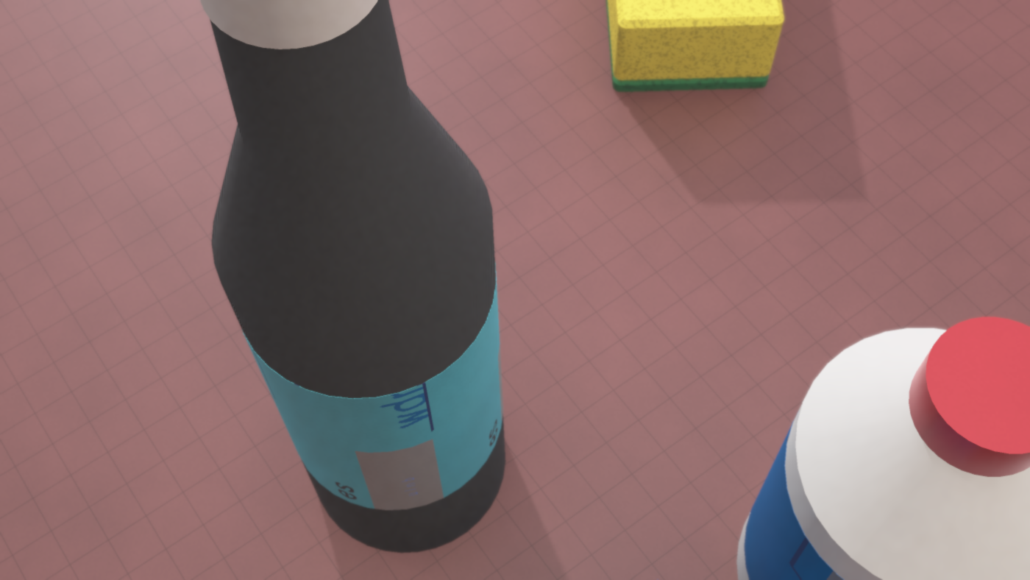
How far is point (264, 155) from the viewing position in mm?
219

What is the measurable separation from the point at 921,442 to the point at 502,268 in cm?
18.6

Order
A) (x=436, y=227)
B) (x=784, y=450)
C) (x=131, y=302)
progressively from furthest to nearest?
1. (x=131, y=302)
2. (x=784, y=450)
3. (x=436, y=227)

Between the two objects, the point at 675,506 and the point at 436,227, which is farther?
the point at 675,506

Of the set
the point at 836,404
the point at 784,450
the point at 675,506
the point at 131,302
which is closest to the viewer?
the point at 836,404

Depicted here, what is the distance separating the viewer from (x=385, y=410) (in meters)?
0.28

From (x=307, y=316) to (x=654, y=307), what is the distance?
7.36 inches

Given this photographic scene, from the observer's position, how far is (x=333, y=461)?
0.31m

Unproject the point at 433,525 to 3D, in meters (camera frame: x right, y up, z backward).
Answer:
(-0.023, -0.067, -0.354)

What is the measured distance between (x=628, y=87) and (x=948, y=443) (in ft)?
0.76

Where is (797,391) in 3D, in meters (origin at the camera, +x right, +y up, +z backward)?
(0.090, -0.032, -0.395)

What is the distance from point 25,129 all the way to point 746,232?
0.852 feet

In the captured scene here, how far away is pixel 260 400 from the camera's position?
0.40m

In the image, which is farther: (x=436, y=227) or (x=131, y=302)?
(x=131, y=302)

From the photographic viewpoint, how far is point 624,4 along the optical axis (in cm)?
42.3

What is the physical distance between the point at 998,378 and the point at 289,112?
0.488ft

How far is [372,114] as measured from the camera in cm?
21.2

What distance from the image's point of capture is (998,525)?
0.855ft

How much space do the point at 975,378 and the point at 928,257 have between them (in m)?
0.18

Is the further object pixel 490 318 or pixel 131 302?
pixel 131 302

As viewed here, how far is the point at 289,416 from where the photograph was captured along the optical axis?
11.82 inches

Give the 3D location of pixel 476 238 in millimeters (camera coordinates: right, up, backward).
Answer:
(-8, 11, -255)

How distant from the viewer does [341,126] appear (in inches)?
8.25
